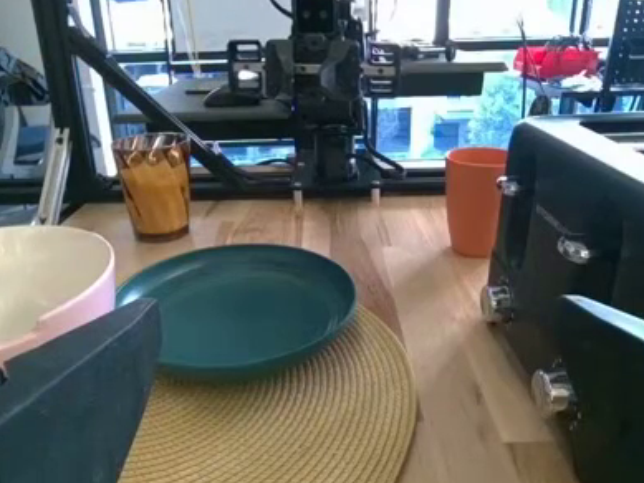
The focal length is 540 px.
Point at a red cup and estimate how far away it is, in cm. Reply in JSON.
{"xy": [472, 162], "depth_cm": 55.9}
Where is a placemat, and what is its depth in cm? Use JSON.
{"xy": [277, 449], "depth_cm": 31.8}
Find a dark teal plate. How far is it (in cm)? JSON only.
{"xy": [255, 300], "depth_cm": 47.5}
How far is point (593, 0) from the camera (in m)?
3.322
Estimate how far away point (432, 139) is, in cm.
339.6
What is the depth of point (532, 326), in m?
0.349
